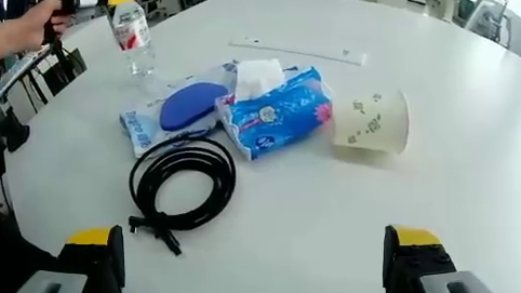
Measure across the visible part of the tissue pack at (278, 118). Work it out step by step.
True size ≈ 6.4 cm
Endpoints: (268, 92), (289, 143)
Apparent size = sqrt((289 - 268)^2 + (143 - 92)^2) = 55 px
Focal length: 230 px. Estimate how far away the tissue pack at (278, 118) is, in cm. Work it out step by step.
Distance = focal length * true size / apparent size = 230 * 6.4 / 55 = 26.8 cm
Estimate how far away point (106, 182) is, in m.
0.27
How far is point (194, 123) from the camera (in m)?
0.32
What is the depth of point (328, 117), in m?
0.28
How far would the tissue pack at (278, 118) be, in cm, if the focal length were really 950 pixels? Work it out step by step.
Distance = focal length * true size / apparent size = 950 * 6.4 / 55 = 110.5 cm
